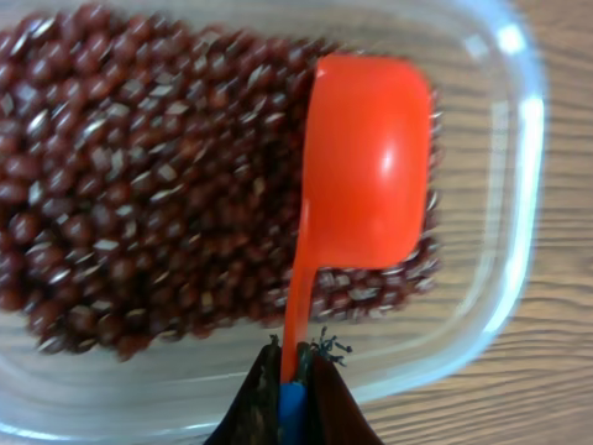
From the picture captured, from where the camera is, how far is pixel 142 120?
0.362 feet

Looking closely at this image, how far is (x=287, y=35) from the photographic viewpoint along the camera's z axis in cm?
16.1

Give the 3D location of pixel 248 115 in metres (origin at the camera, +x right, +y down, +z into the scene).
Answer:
(-0.014, -0.032, 0.122)

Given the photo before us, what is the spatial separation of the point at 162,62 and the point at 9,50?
0.036 meters

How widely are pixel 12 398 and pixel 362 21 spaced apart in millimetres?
203

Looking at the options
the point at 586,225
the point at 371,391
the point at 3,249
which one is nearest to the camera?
the point at 3,249

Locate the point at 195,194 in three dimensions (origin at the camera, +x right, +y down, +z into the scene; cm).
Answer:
(-2.9, -0.8, 11.6)

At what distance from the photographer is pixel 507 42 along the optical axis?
0.194 m

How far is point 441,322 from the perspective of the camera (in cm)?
20.7

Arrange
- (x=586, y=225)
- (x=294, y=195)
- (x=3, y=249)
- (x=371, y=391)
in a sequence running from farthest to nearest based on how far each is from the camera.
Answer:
(x=586, y=225)
(x=371, y=391)
(x=294, y=195)
(x=3, y=249)

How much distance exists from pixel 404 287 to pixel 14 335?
0.144m

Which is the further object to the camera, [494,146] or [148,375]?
[494,146]

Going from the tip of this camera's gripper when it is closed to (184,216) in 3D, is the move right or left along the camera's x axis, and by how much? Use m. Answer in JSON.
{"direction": "left", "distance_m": 0.034}

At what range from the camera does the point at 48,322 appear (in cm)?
10.3

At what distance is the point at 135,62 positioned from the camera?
0.110 meters

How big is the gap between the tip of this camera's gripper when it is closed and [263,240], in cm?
4.5

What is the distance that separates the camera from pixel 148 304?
11.3cm

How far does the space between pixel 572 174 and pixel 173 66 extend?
8.62 inches

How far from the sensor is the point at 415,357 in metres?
0.205

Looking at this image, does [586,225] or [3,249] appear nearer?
[3,249]

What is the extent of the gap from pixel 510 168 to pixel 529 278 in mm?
65

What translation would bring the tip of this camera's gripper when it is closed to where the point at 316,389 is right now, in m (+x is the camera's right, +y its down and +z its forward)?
(0.002, -0.005, -0.025)

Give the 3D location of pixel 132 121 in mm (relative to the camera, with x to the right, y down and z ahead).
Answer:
(-44, -27, 110)

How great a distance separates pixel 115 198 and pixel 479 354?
0.664 ft

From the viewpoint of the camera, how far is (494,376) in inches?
8.85

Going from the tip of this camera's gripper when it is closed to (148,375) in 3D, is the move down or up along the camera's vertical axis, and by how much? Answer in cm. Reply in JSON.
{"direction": "down", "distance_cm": 2.8}
